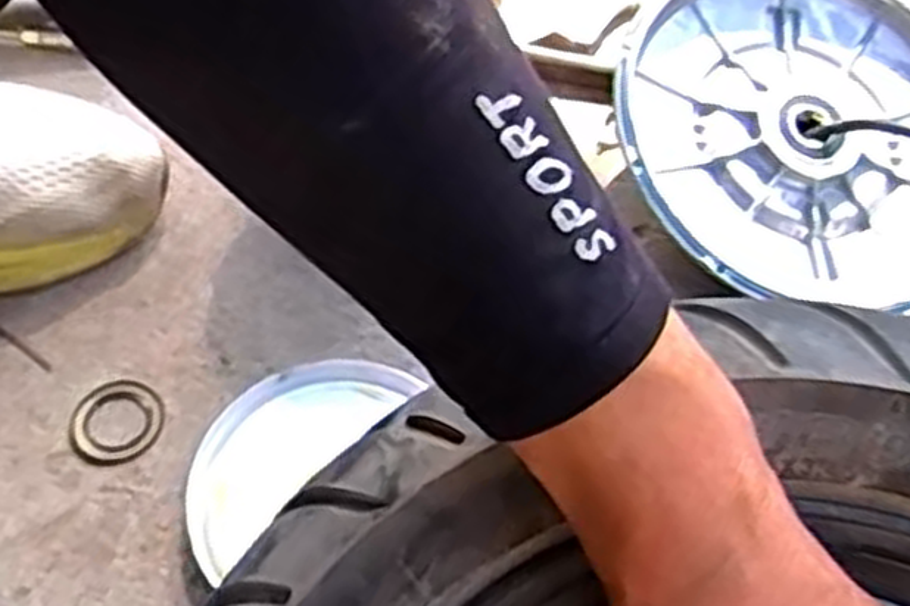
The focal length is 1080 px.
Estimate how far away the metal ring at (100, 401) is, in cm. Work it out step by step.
Edges: (69, 422), (165, 422)
Real size ≈ 4.4 cm
Size in pixels = 165 − 69 = 96 px
Distance = focal length × real size ÷ size in pixels = 1080 × 4.4 ÷ 96 = 49.5 cm
